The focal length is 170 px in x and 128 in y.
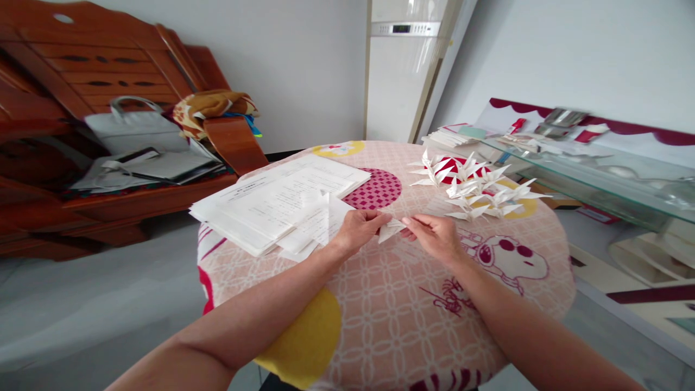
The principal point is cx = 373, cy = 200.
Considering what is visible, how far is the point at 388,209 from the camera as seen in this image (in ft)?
1.385

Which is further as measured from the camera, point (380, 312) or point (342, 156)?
point (342, 156)

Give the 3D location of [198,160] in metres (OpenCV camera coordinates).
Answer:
(-0.775, -0.235, 0.758)

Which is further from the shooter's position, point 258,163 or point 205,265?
point 258,163

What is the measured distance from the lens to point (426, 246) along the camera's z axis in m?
0.260

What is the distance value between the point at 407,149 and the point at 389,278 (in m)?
0.621

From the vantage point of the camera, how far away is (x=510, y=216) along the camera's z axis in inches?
16.67

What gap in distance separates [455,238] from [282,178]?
0.471 meters

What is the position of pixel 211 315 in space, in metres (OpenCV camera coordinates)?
(-0.190, 0.178, 0.200)

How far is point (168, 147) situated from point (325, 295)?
3.977 feet

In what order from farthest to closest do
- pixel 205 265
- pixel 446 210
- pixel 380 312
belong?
pixel 446 210 → pixel 205 265 → pixel 380 312

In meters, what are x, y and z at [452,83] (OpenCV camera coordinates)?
(0.525, -1.038, 1.140)

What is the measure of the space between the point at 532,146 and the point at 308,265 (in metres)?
0.970

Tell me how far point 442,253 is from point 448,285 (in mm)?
99

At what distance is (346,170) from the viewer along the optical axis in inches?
21.18

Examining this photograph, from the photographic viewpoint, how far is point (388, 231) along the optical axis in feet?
0.995

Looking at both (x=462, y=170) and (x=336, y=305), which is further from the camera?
(x=462, y=170)

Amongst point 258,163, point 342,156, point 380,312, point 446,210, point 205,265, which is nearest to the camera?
point 380,312

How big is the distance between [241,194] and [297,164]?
197mm

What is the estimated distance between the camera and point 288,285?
22.3 cm

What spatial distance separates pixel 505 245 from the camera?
35.4 cm

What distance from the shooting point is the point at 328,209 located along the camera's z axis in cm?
39.4

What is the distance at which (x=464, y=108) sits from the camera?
1198 millimetres
